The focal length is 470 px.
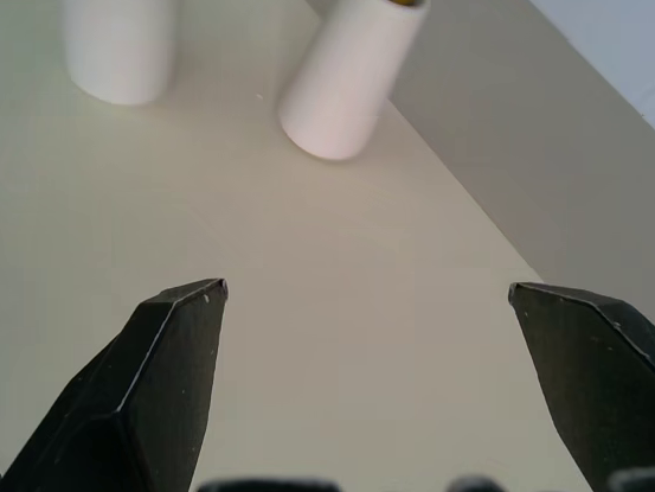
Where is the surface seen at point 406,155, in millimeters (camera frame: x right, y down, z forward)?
(81, -92, 476)

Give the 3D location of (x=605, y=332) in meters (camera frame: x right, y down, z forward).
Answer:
(0.043, 0.013, 0.071)

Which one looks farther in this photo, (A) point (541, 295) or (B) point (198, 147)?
(B) point (198, 147)

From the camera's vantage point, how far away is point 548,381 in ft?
0.29

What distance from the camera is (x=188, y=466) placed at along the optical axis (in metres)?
0.08

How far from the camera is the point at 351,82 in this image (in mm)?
371

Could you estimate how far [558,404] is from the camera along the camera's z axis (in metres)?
0.08

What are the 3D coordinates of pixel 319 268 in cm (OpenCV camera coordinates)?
(-0.6, 1.7, 36.0)

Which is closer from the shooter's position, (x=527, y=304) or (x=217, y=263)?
(x=527, y=304)

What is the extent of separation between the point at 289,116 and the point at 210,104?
2.65 inches

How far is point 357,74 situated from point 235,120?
11.1 centimetres

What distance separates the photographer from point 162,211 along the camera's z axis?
0.33 metres

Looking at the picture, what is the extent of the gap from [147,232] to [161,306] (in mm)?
254

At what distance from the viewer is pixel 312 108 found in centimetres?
39.3

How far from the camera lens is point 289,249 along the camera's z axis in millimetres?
358

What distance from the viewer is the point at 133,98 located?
14.07 inches

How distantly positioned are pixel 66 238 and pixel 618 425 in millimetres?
302

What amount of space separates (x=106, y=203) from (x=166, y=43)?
138 mm

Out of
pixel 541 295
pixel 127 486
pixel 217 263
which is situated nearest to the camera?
pixel 127 486

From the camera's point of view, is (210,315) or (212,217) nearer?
(210,315)

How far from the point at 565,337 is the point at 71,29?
36.8 centimetres

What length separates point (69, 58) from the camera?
0.34 metres

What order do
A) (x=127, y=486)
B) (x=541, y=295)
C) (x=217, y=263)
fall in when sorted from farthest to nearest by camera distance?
(x=217, y=263) → (x=541, y=295) → (x=127, y=486)
